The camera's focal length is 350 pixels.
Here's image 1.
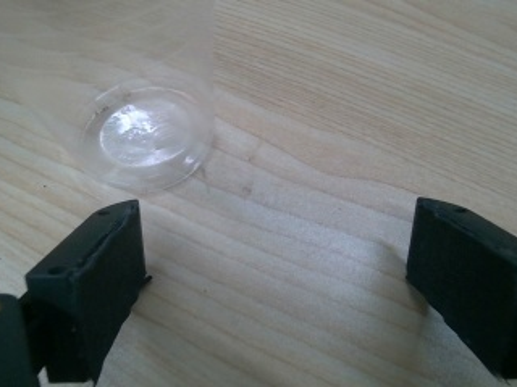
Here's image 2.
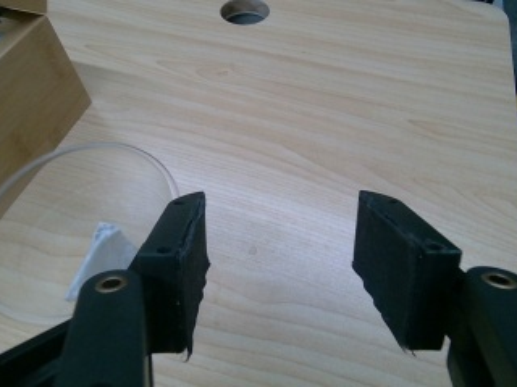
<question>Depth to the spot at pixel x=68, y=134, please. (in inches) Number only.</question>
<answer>10.4</answer>
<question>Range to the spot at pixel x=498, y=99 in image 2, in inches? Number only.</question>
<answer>11.2</answer>
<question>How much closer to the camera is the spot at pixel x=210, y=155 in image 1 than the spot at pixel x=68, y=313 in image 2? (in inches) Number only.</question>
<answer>2.7</answer>
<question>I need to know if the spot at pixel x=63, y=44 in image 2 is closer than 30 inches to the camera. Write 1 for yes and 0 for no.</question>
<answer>1</answer>
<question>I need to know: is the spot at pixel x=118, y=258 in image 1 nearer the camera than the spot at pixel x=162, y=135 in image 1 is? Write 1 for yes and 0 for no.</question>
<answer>1</answer>
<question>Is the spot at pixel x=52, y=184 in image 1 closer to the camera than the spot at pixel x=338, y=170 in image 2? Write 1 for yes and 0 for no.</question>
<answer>1</answer>
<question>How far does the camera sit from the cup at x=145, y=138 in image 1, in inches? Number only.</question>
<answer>4.7</answer>
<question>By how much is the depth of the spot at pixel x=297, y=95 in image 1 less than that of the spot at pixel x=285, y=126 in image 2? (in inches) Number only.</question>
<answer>5.1</answer>
